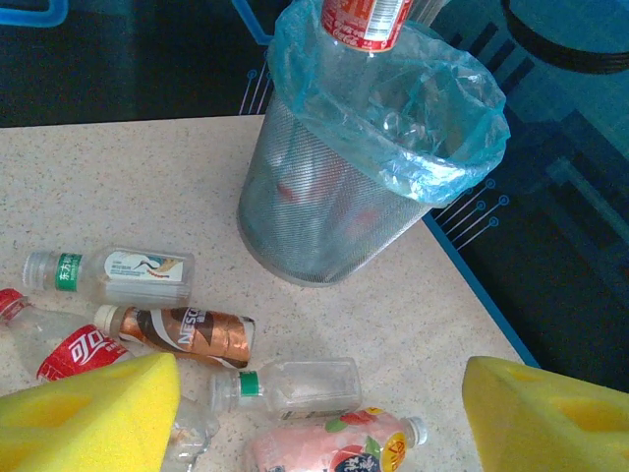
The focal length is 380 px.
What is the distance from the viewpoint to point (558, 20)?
529 millimetres

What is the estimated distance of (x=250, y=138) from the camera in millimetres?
671

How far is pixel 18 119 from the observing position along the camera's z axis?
1.624 ft

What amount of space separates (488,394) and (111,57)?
57.4cm

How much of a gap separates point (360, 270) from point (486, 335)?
245 millimetres

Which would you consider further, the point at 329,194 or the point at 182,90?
the point at 182,90

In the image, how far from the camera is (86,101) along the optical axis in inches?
20.59

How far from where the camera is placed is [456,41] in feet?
2.135

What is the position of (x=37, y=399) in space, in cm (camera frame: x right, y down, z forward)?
(-5.0, 3.0, 6.9)

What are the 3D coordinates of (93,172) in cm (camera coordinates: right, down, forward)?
(-29.7, -8.5, 51.1)

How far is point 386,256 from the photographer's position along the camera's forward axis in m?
0.645

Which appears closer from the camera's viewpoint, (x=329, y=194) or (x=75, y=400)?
(x=75, y=400)

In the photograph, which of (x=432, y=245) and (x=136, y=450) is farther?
(x=432, y=245)

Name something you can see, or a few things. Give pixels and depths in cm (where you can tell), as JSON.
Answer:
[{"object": "white label", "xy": [144, 266], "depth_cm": 40.6}, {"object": "bin", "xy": [323, 211], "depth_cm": 40.7}, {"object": "green band", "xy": [249, 383]}]

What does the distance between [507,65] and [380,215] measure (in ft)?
1.287

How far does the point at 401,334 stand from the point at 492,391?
0.510 metres

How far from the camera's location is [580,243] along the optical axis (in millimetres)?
571

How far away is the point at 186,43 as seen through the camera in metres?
0.528
